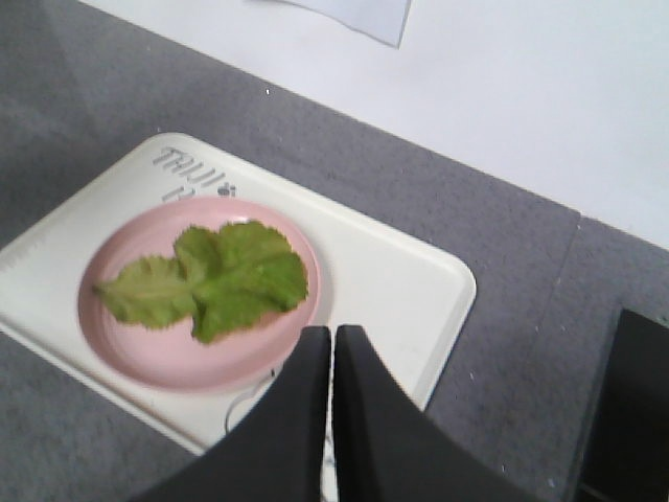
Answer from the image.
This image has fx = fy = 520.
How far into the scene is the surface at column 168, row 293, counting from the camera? 43.9 centimeters or so.
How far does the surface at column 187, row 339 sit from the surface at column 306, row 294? Just about 10.4 centimeters.
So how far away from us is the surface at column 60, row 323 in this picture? Estimated at 43.1 centimeters.
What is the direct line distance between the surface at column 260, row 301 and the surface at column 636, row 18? Best guess: 38.2 centimeters.
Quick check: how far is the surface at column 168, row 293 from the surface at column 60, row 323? Roughly 8.9 centimeters.
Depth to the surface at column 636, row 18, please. 42.7 centimeters.
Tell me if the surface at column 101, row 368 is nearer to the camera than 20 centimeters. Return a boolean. False
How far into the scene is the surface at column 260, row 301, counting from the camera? It's about 43.1 centimeters away.
